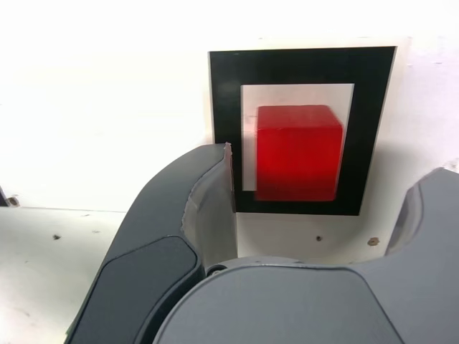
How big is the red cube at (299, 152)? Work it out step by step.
True size ≈ 5.2 cm
Edge pixels: (298, 201), (300, 106)
Apparent size = √((300 - 298)² + (201 - 106)²) = 95 px
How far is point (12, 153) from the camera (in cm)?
19.8
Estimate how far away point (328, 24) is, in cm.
14.1
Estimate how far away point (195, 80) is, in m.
0.161
